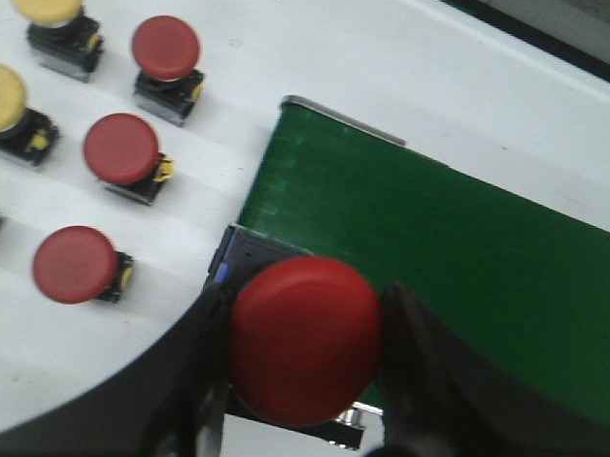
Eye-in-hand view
Input: What's the depth of the white table at x=402, y=65 in this frame?
Output: 38.8 cm from the camera.
Input: Need the closer of the spot at x=592, y=223 and the green conveyor belt at x=462, y=258 to the camera.
Output: That's the green conveyor belt at x=462, y=258.
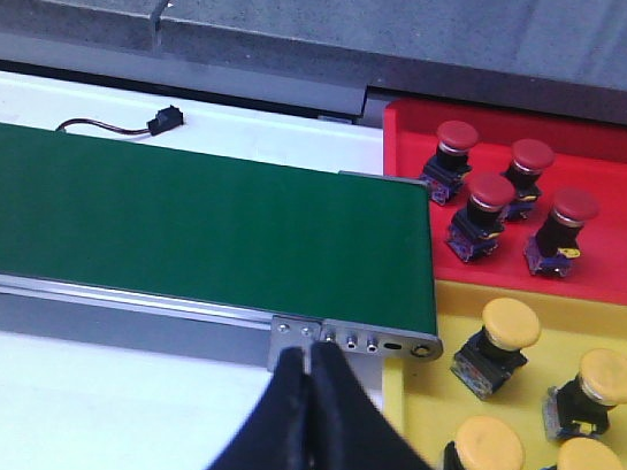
Input: What's the depth of the red tray at x=619, y=158 in this frame?
Output: 63.5 cm from the camera.
Input: Need the closer of the spot at x=6, y=238 and the spot at x=352, y=422 to the camera.
Output: That's the spot at x=352, y=422.
